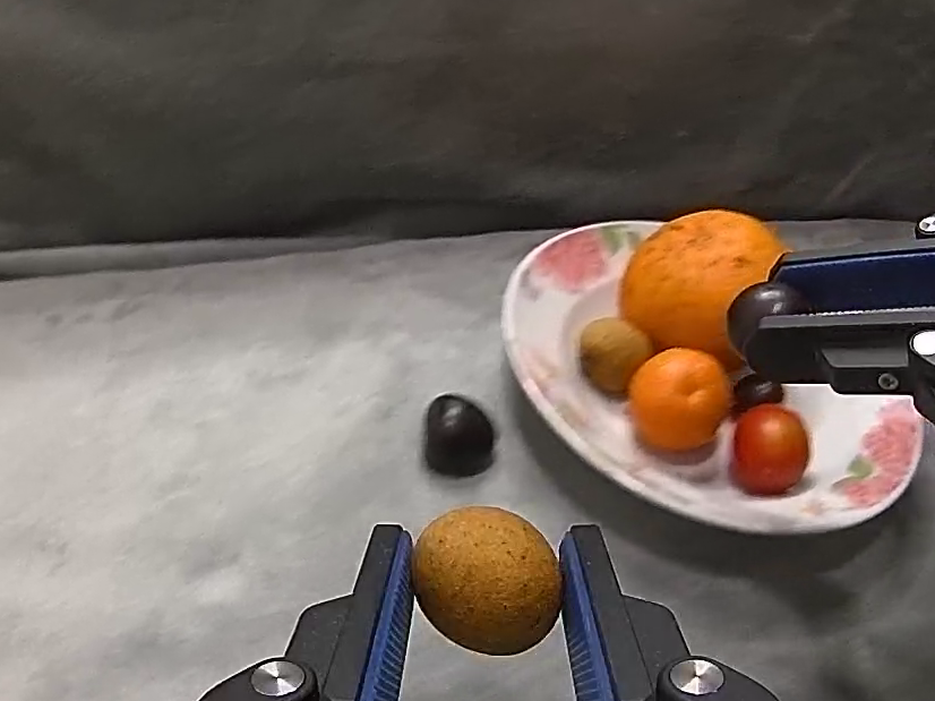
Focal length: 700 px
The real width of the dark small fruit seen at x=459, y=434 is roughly 0.024 meters.
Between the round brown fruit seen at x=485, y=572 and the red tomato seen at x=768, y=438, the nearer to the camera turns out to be the round brown fruit.
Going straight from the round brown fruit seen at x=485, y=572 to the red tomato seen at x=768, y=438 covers 0.159 meters.
